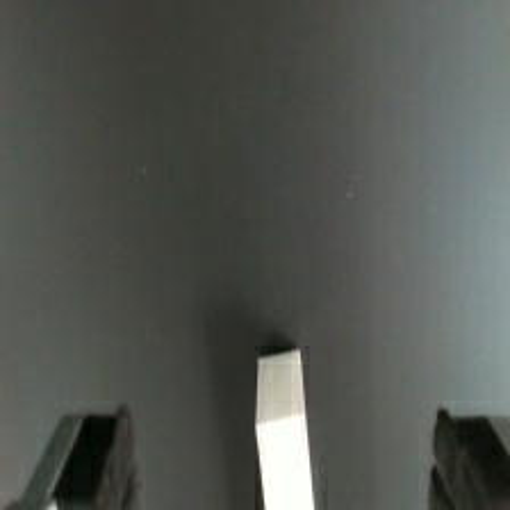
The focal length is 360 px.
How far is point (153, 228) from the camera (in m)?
0.167
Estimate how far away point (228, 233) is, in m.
0.166
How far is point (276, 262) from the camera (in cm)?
16.8
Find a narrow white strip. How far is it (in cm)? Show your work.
Position in the image: (278, 433)
Edges: (256, 432), (305, 428)
Size in pixels = √((305 - 256)² + (432 - 428)²) = 49 px
Real size ≈ 2.1 cm
Distance from the camera = focal length · real size / size in pixels = 360 · 2.1 / 49 = 15.4 cm
